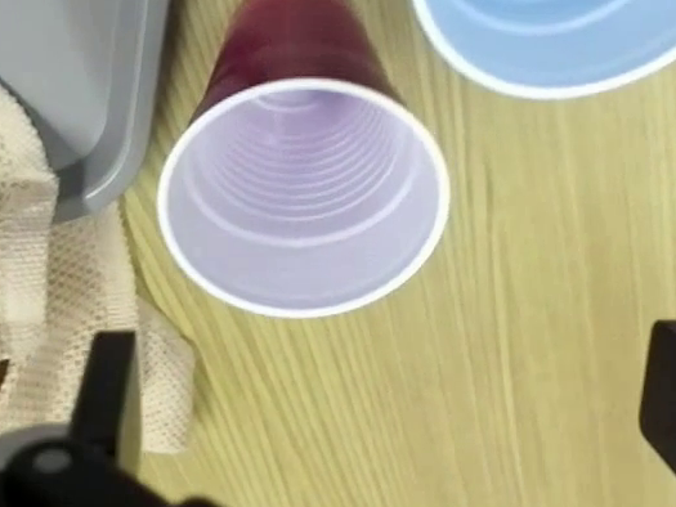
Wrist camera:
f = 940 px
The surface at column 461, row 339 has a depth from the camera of 51 centimeters.
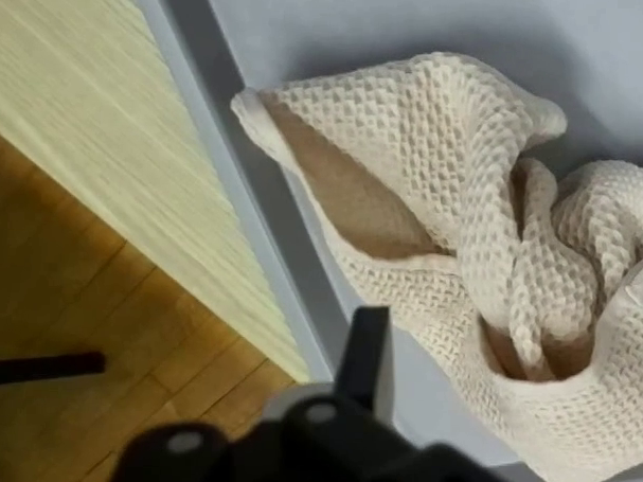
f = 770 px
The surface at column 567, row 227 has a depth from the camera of 27 centimeters.
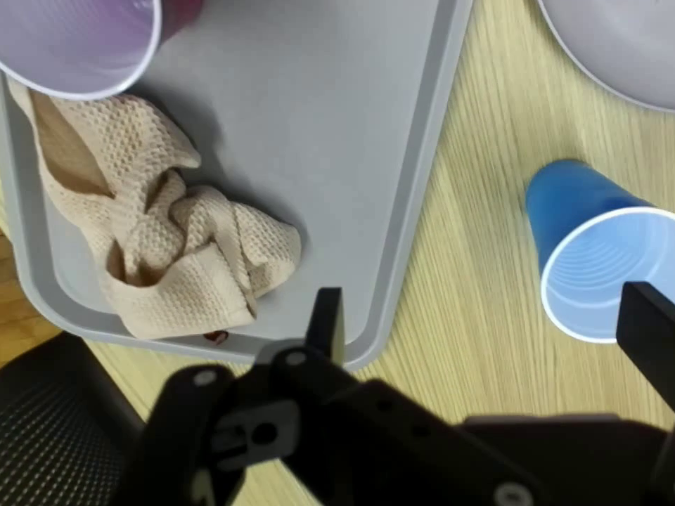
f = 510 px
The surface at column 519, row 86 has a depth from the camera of 35 centimeters.
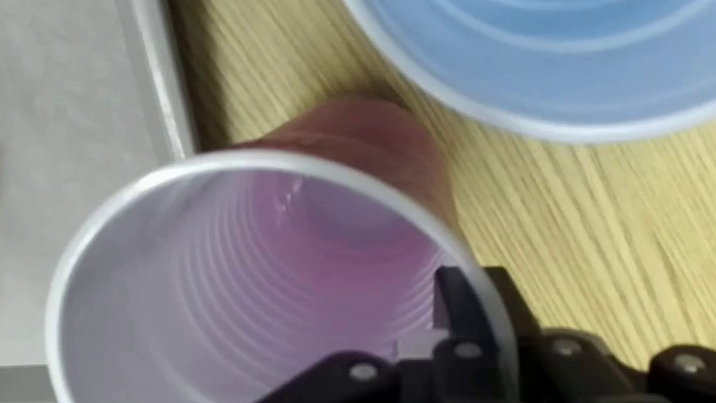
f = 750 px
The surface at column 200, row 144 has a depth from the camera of 26 centimeters.
